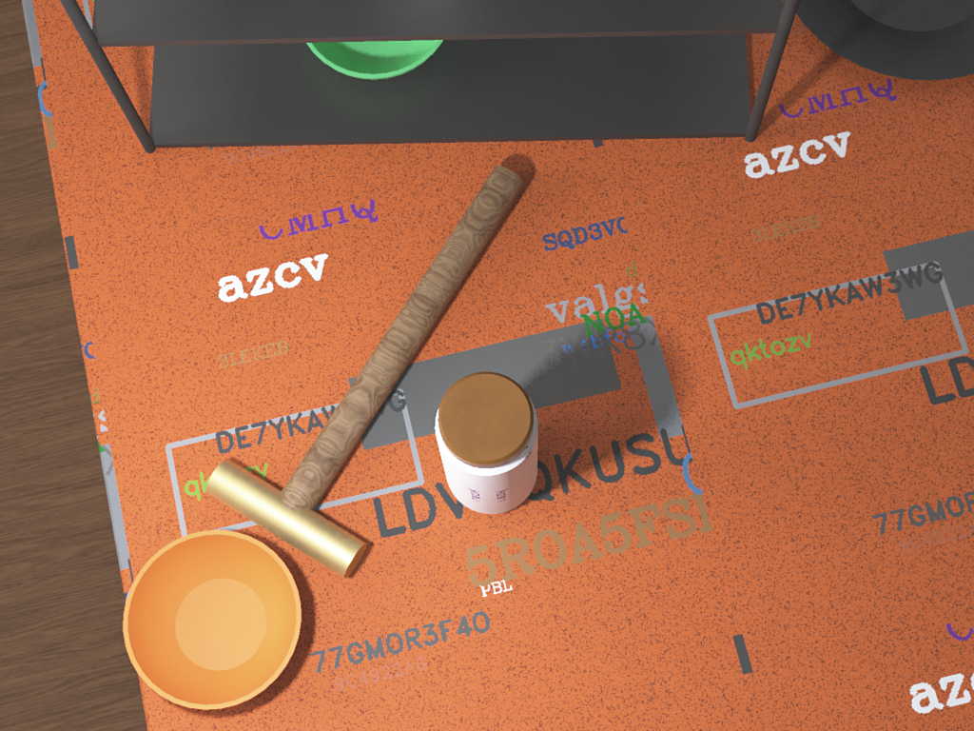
Q: Please tell me the depth of the jar @ (x=488, y=442) as seen from the camera. Answer in metres. No need to be exact.
A: 0.93
Q: Which is the closer of the two, the spot at (x=2, y=526) or the hammer @ (x=364, y=397)?
A: hammer @ (x=364, y=397)
Q: From where this photo was taken, how far away is the bowl @ (x=212, y=620) (metres)? No need to be exact.
A: 1.04
Q: How far apart, point to point, are the spot at (x=396, y=92) and the jar @ (x=488, y=442) (metres)? No need to be exact.
A: 0.33
Q: Please tell me the depth of the spot at (x=596, y=184) as seen from the camera. Answer in metres. No need to be exact.
A: 1.12
Q: So how far away from us is the spot at (x=866, y=107) in this picture (metres)? No need to be exact.
A: 1.14
Q: What's the depth of the spot at (x=778, y=327) in this frame (metres)? No need to be exact.
A: 1.09
